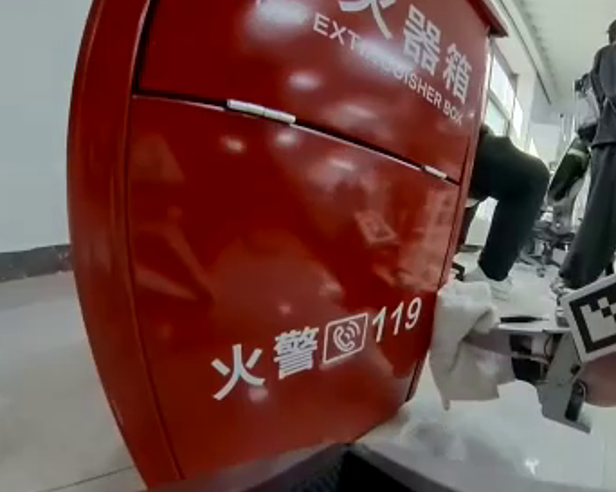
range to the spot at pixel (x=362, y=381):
9.2 inches
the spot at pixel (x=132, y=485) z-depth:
7.5 inches
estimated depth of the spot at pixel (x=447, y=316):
11.2 inches
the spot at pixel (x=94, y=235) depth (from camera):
4.2 inches
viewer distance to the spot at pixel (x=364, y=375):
9.2 inches
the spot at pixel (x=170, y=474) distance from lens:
5.1 inches
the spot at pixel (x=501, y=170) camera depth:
32.4 inches
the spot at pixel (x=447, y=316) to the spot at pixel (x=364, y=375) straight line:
5.1 inches
